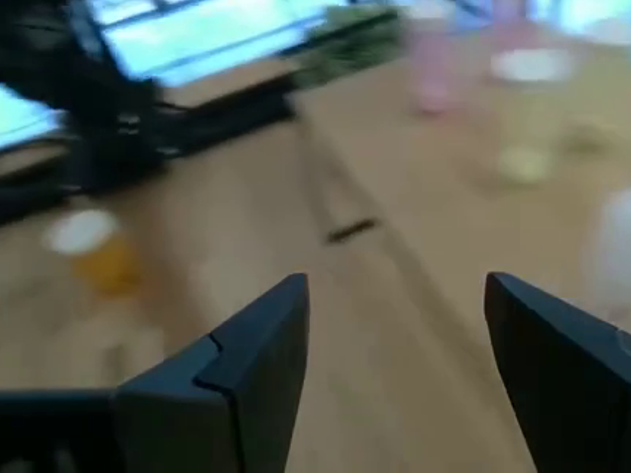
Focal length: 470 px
In the photo, the white cap at (79, 232) is found to the left of the gripper.
The lateral move that lines the hand up with the pink bottle at (430, 12) is 26mm right.
Along the tool axis, the white cap at (79, 232) sits beyond the tool tip by 250mm.
Measured along the approach axis, the fingertips are short of the pink bottle at (430, 12) by 171mm.
